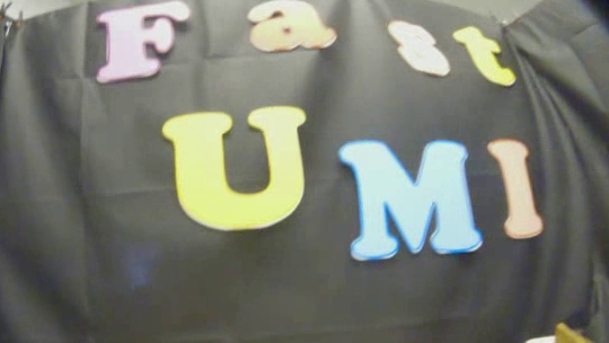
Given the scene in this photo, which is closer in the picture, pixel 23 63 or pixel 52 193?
pixel 52 193

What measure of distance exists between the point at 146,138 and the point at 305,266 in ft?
1.744

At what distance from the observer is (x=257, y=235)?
81.2 cm

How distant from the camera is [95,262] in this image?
724mm

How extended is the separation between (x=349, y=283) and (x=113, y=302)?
568 millimetres

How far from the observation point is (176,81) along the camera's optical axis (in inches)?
36.58

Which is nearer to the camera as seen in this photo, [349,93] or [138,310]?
[138,310]

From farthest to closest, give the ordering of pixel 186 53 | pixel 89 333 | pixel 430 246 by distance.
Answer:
pixel 186 53, pixel 430 246, pixel 89 333

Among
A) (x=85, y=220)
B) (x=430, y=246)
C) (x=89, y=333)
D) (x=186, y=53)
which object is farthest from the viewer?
(x=186, y=53)

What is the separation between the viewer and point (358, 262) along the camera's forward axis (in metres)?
0.829

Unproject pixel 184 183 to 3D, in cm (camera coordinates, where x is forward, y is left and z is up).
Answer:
(80.1, 27.7, -2.9)

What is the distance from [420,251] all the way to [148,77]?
0.882 m

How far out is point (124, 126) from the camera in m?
0.858

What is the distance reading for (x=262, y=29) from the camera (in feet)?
3.413

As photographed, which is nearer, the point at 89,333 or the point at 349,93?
the point at 89,333

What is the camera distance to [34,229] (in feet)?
2.349

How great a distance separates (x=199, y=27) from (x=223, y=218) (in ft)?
2.269

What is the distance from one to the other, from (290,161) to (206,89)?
1.045 feet

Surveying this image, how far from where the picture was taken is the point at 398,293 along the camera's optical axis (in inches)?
32.30

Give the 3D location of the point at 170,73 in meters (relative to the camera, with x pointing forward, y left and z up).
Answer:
(0.940, 0.343, 0.325)

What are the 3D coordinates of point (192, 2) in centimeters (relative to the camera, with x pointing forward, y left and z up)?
(106.5, 29.4, 66.2)

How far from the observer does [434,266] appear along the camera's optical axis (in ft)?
2.806

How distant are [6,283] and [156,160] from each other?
572mm
